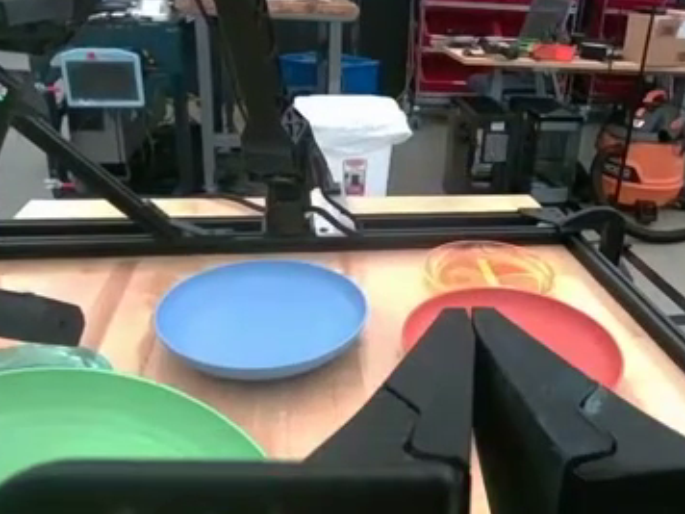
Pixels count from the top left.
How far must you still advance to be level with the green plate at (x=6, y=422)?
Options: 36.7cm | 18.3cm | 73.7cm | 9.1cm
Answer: 18.3cm
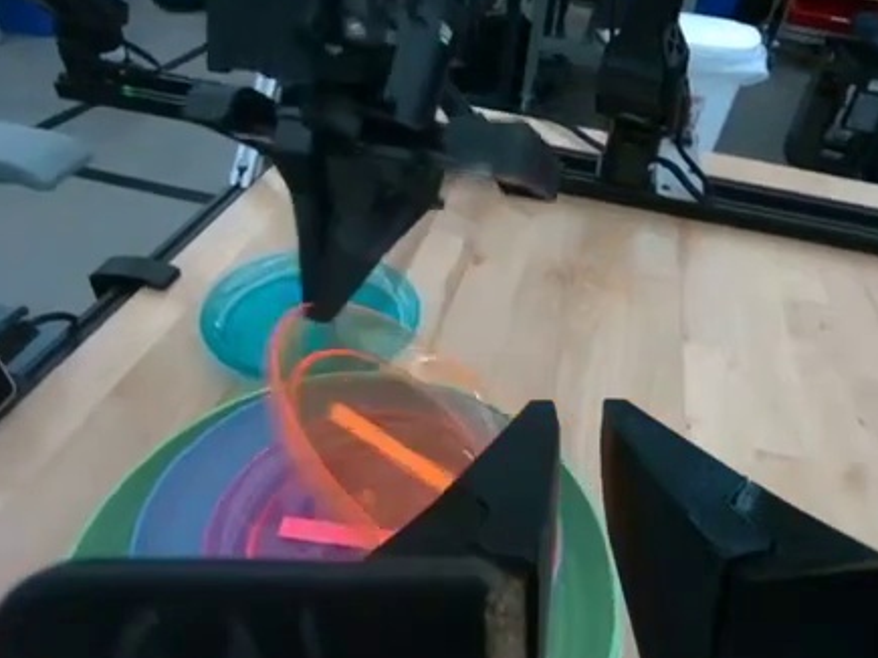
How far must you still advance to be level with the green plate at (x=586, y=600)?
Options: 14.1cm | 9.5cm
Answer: 14.1cm
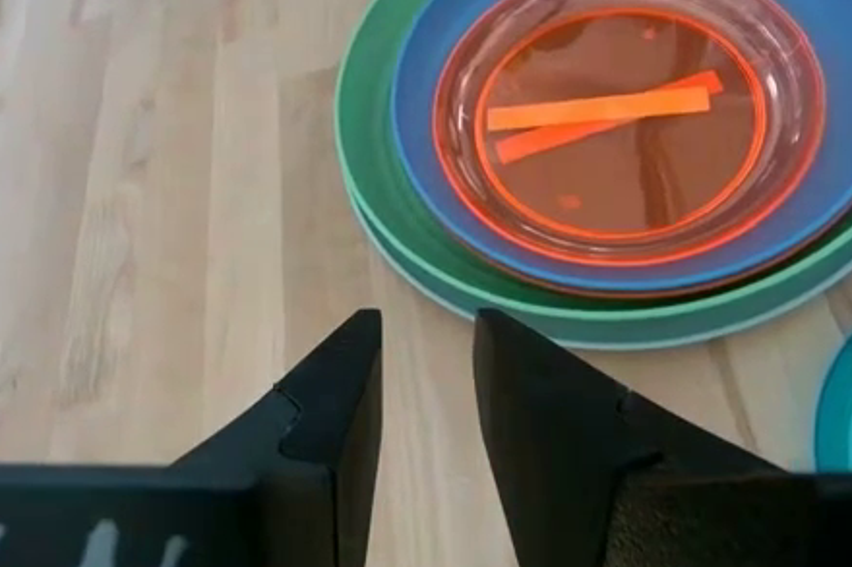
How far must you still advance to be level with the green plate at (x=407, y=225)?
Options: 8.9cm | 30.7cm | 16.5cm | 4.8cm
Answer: 16.5cm
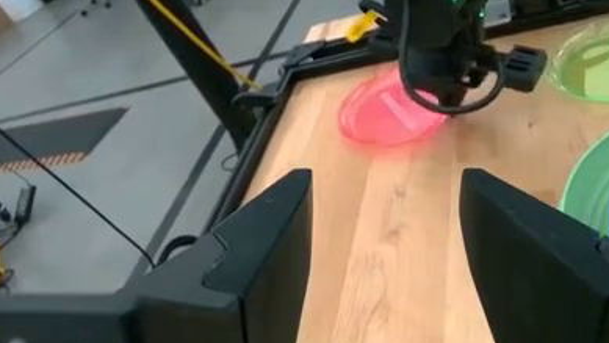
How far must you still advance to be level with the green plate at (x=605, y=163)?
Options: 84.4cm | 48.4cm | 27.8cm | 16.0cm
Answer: 27.8cm
